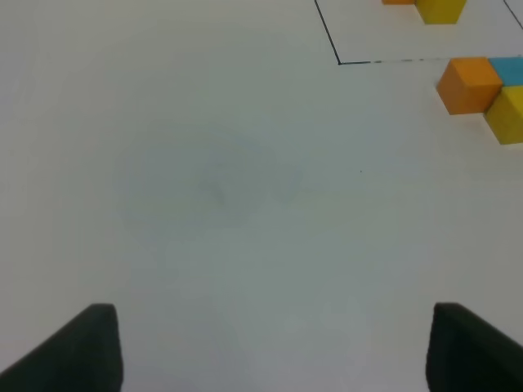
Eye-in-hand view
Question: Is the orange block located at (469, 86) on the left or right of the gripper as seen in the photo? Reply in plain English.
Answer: To center on the orange block located at (469, 86), the arm must translate right.

